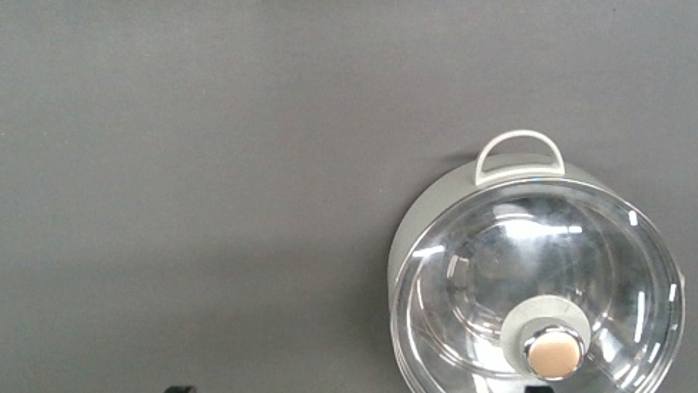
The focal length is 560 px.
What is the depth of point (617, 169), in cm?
55.8
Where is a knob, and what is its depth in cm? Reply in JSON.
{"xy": [552, 354], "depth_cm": 40.2}
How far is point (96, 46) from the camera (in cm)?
54.0
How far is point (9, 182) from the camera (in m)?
0.572
